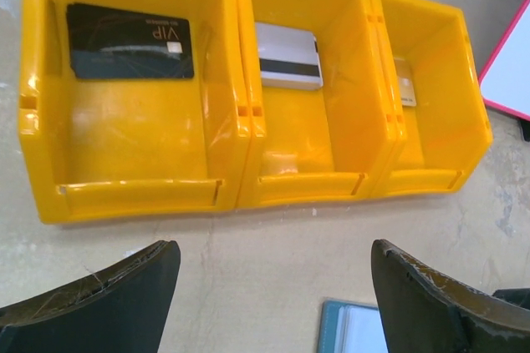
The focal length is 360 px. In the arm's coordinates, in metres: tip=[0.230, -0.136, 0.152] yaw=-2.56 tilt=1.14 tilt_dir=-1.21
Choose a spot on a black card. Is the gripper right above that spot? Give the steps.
Black card: pixel (128, 44)
Spot straight below the gripper: (197, 263)
Error right in the image ≈ -0.068 m
Error up in the image ≈ 0.163 m
Image right, in the arm's axes = (cos(yaw), sin(yaw)) = (cos(-2.56), sin(-2.56)) = (-0.836, -0.549)
Image up, in the arm's axes = (-sin(yaw), cos(yaw)) = (0.549, -0.836)
Move = error right × image right + error up × image up = -0.068 × (-0.836, -0.549) + 0.163 × (0.549, -0.836) = (0.146, -0.099) m
New position = tip + move = (0.230, -0.136) + (0.146, -0.099) = (0.376, -0.235) m
Distance to move = √(0.146² + (-0.099)²) = 0.176 m
Lined up (within 0.02 m)? 0.176 ≥ 0.02, so no
